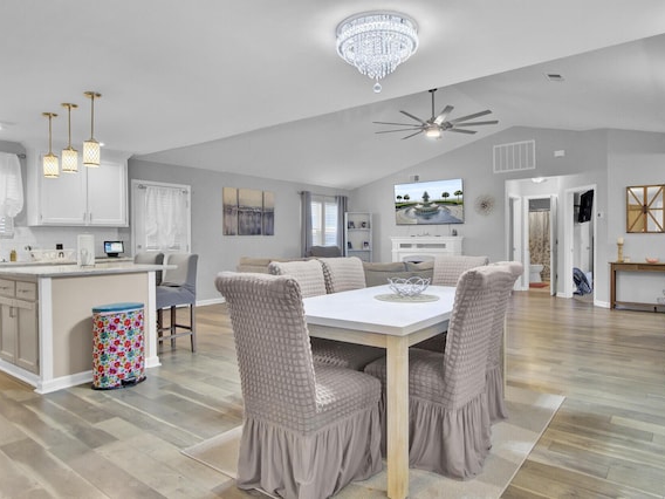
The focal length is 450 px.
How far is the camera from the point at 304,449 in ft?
5.69

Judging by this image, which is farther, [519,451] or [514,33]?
[514,33]

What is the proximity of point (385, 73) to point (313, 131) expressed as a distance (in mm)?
4627

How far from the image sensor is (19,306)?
11.7ft

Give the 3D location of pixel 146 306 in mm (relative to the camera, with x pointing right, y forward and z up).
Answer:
(-1581, 3858, -484)

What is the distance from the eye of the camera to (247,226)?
8137mm

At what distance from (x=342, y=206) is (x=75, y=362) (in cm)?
733

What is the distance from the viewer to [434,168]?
9.52 m

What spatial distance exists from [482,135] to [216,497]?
8342 mm

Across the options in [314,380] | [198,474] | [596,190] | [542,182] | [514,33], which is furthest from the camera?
[542,182]

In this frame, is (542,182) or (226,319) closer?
(226,319)

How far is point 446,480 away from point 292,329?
1.01 metres

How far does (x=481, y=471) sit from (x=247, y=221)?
6.67 metres

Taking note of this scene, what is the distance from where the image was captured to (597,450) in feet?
7.27

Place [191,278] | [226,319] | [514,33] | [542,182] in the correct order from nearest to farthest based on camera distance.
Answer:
[514,33], [191,278], [226,319], [542,182]

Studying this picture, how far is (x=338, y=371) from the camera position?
2.04m

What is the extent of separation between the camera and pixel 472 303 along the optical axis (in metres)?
1.90

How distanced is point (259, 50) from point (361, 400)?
7.50ft

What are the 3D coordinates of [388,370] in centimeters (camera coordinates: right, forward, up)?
(23, 182, -50)

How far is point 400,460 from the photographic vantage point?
5.97 ft

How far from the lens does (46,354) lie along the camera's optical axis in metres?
3.29

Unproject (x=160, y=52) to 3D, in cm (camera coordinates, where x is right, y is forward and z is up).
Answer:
(-112, 295, 129)

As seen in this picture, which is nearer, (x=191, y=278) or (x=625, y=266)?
(x=191, y=278)
